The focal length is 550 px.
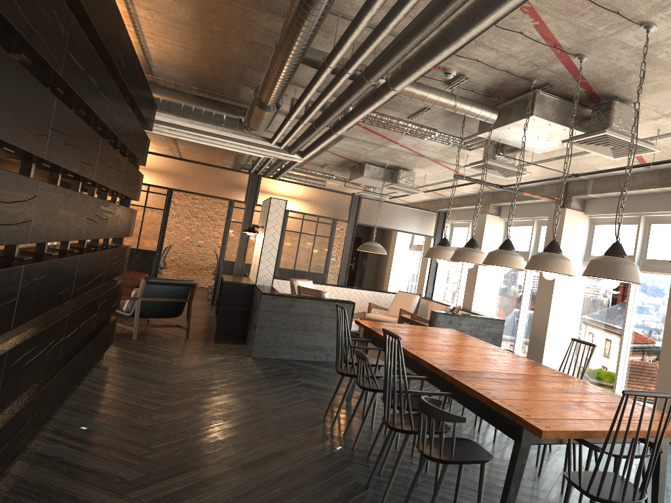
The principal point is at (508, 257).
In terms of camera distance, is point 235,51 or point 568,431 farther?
point 235,51

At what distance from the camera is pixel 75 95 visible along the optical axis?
2.85m

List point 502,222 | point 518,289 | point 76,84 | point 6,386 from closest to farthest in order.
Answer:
point 6,386, point 76,84, point 518,289, point 502,222

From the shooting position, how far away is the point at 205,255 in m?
14.4

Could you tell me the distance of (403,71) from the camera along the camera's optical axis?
3.65 metres

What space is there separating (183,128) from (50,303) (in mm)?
4600

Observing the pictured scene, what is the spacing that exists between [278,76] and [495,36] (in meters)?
1.87

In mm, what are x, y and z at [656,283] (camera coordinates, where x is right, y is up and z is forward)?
(1957, -355, 7179)

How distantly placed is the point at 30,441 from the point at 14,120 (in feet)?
7.84

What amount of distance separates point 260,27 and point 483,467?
144 inches

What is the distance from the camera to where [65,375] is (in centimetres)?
372

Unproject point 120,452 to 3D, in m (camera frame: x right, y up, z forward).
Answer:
(-2.47, -1.24, 3.47)

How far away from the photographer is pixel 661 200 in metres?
7.10

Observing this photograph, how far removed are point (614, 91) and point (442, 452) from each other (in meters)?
3.05

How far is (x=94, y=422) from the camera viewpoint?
12.8 ft

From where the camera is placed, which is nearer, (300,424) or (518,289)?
(300,424)

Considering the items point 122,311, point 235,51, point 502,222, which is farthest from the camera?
point 502,222

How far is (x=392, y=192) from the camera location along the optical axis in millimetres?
13165

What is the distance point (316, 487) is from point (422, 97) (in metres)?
3.04

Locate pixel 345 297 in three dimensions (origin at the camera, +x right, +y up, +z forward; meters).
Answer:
(-3.21, -0.80, 10.76)

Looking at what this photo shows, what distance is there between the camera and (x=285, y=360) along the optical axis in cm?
696

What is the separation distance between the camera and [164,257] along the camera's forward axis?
42.9ft

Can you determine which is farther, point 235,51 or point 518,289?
point 518,289
